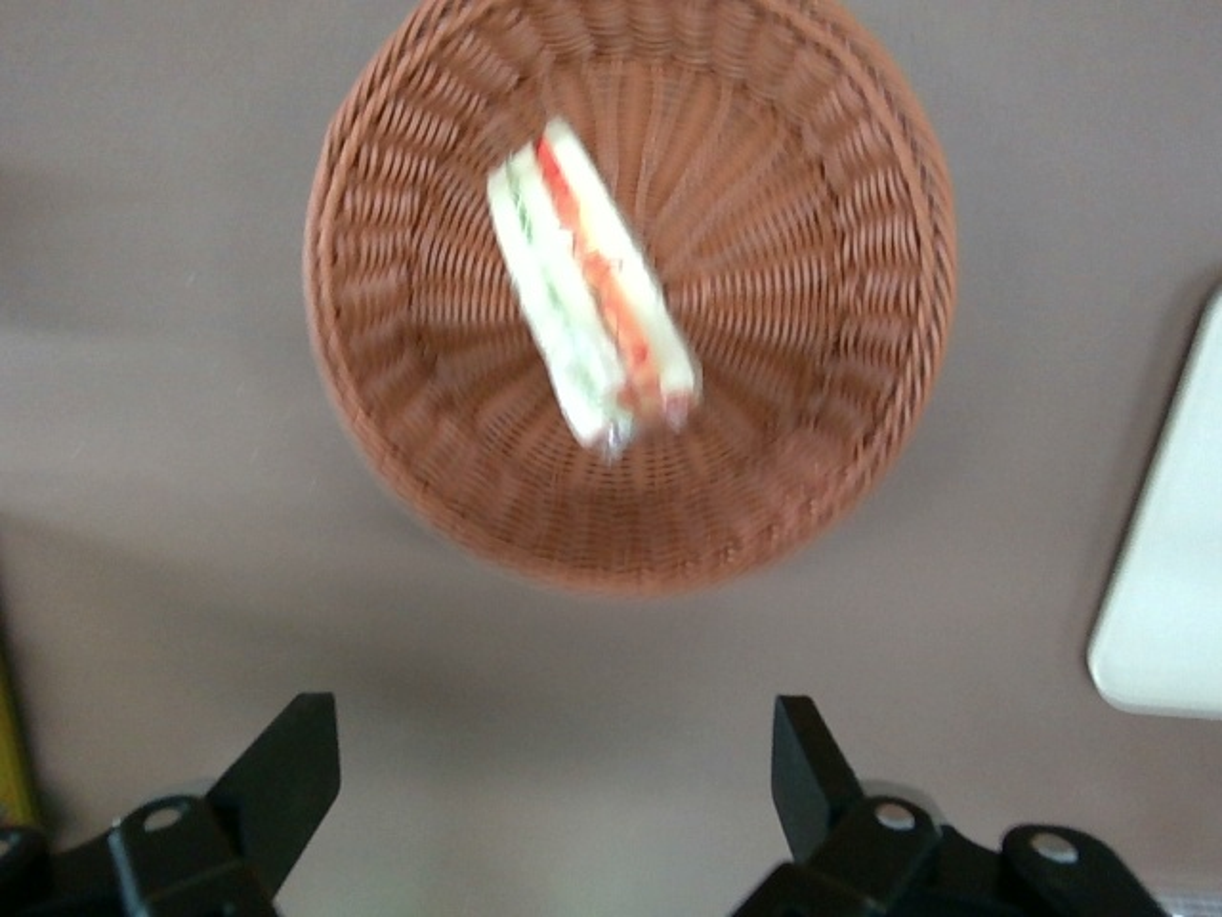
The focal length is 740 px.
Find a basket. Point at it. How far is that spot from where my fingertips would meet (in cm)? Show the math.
Where the fingertips would meet: pixel (561, 705), depth ~ 16.3 cm
Basket: pixel (766, 151), depth ~ 34.5 cm
Forward = object depth - fingertip depth = 34.5 - 16.3 = 18.2 cm
Right of the fingertips ~ 8.2 cm
Down from the fingertips ~ -20.1 cm
Distance = sqrt(forward**2 + right**2 + down**2) = sqrt(18.2**2 + 8.2**2 + (-20.1)**2) = 28.3 cm
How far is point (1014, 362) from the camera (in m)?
0.390
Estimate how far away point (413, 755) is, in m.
0.492
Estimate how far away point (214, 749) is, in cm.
49.6
